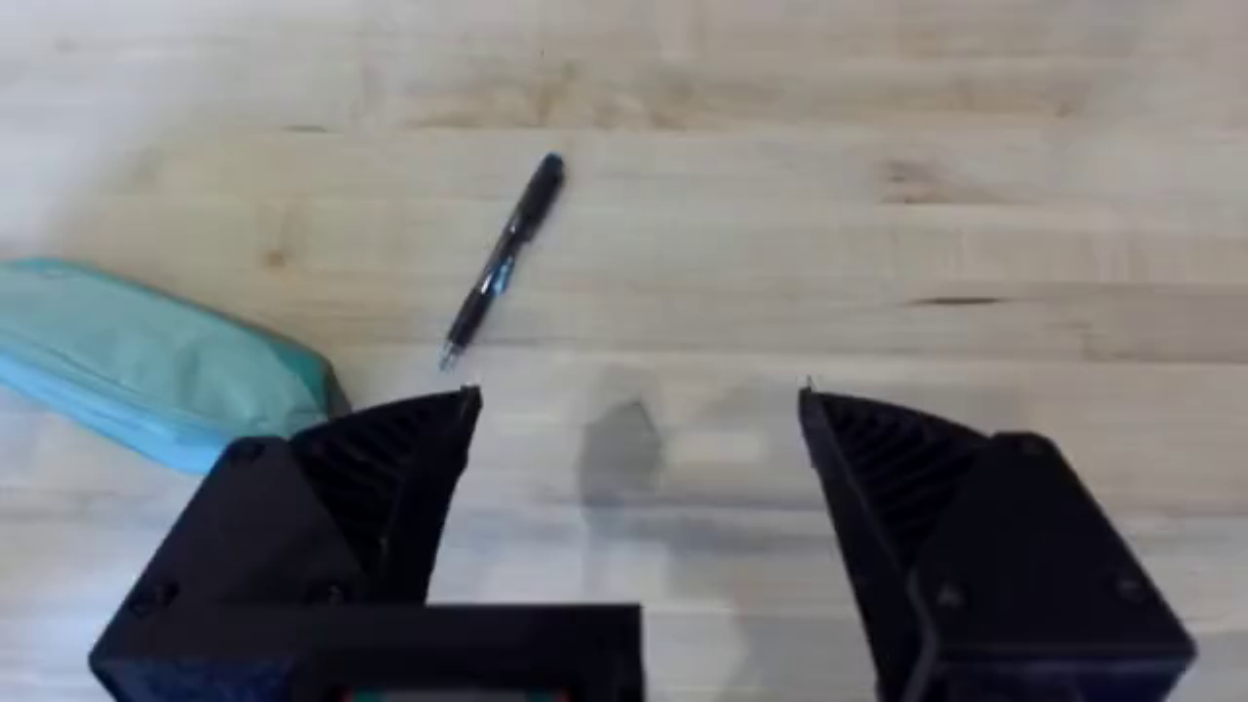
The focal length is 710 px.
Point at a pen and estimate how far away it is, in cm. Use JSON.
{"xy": [504, 258], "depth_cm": 42.4}
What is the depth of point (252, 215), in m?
0.44
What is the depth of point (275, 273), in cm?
43.5
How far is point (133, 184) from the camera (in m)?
0.45
